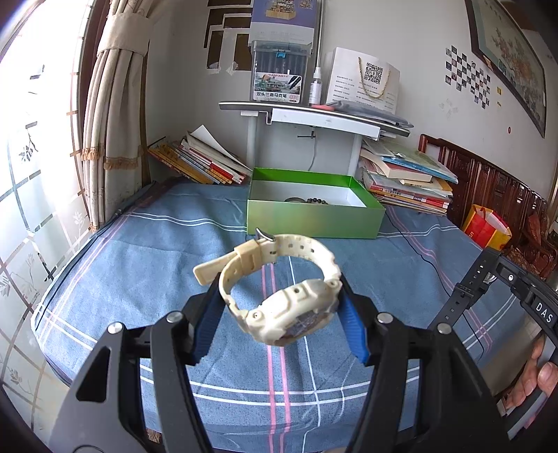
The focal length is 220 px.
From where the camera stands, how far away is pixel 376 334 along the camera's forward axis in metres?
0.065

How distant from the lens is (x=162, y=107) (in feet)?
1.813

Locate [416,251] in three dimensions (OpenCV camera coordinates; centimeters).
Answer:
(30.2, 6.8, 40.1)

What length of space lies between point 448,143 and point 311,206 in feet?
2.745

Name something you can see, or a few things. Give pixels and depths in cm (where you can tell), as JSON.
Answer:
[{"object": "cream plastic watch", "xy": [279, 299], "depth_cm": 8.5}, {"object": "blue striped bed cover", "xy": [139, 264], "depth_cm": 29.4}, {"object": "black watch", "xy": [466, 296]}, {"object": "green box", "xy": [314, 217], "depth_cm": 39.0}]

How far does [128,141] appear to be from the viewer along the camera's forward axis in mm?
373

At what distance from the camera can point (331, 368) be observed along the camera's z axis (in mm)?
192

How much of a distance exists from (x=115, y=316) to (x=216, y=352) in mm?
148

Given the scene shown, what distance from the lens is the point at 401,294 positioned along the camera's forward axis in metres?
0.292

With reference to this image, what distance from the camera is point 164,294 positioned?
255mm

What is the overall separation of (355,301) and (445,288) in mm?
368

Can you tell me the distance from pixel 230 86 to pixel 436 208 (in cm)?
77.4

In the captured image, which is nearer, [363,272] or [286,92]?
[363,272]

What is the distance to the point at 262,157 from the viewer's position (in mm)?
716

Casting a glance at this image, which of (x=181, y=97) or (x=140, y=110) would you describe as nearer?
(x=140, y=110)

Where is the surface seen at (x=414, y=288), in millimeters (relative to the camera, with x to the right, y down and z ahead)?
(235, 116, 304)

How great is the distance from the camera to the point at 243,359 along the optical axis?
0.196 meters

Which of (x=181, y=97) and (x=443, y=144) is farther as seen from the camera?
(x=443, y=144)
